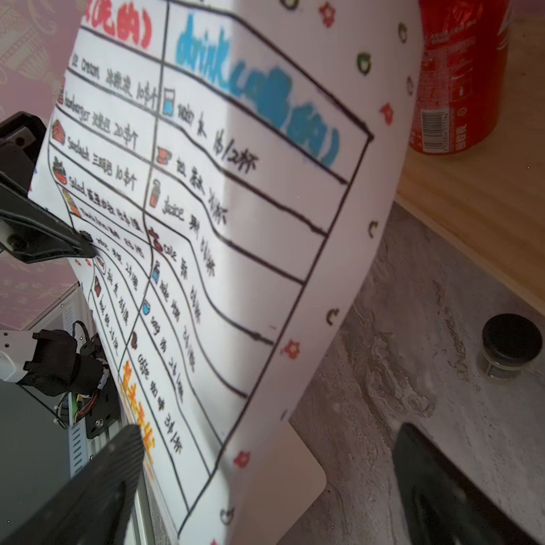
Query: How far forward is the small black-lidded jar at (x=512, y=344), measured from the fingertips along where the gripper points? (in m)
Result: 0.147 m.
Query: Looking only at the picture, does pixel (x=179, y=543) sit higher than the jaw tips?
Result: No.
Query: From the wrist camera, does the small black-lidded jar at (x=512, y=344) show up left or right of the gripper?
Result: Right.
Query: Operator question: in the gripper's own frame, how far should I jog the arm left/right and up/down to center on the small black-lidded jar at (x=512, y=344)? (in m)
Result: 0.212 m right; 0.085 m down.
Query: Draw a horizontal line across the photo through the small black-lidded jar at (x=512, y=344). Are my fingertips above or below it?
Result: Below.
